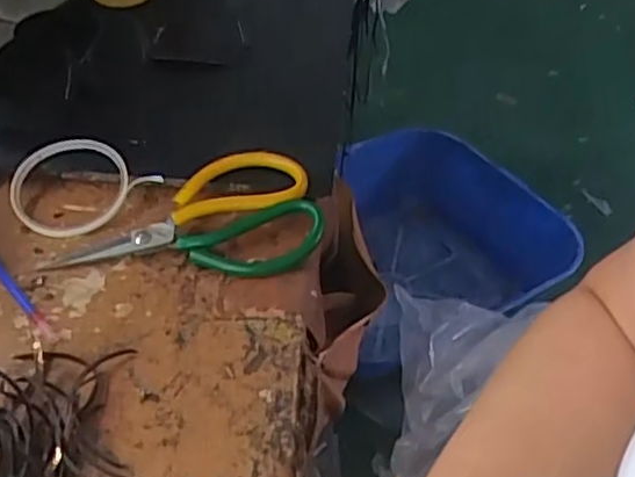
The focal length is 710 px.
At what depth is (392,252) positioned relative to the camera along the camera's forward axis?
1468 mm

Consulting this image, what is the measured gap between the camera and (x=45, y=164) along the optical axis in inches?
21.59

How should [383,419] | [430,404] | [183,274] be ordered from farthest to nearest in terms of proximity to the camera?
[383,419] → [430,404] → [183,274]

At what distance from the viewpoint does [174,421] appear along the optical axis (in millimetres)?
405

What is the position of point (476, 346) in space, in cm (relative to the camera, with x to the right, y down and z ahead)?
(23.4, 15.9, 105.3)

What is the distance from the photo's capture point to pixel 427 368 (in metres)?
1.008

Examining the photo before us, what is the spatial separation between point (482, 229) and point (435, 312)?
18.54 inches

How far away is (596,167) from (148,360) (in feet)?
4.761

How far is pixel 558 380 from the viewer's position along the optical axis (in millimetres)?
346

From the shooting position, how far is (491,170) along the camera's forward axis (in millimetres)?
1488

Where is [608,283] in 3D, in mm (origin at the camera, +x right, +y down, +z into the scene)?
(156, 24, 382)

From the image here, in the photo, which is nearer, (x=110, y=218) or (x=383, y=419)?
(x=110, y=218)

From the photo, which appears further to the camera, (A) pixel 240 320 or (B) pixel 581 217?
(B) pixel 581 217

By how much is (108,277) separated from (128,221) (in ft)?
0.187

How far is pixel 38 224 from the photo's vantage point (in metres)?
0.516

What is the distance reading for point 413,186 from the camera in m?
1.485

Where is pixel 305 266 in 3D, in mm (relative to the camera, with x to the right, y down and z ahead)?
(-8, 19, 493)

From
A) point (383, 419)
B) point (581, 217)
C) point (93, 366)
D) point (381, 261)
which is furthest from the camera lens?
point (581, 217)

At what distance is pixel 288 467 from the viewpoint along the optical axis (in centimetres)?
39.0

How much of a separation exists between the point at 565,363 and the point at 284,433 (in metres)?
0.156

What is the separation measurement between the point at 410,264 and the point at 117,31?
920mm

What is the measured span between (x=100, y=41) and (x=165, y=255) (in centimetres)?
27.3

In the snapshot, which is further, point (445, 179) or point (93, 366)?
point (445, 179)
